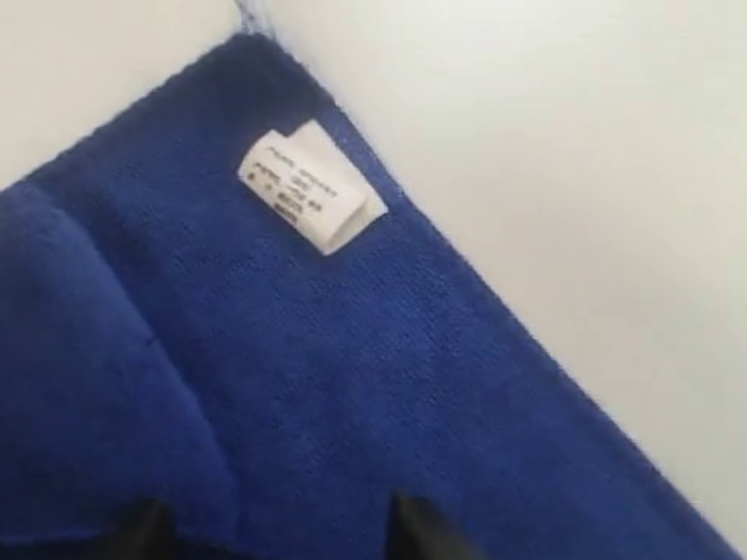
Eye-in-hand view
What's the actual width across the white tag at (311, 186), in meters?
About 0.018 meters.
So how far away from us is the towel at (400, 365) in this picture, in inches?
Roughly 5.6 inches from the viewpoint.
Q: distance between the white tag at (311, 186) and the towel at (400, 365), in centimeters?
Somewhere around 3.8 centimeters.
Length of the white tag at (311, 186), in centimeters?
I'd guess 2.7 centimeters.
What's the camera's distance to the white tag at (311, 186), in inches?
5.9 inches or so.
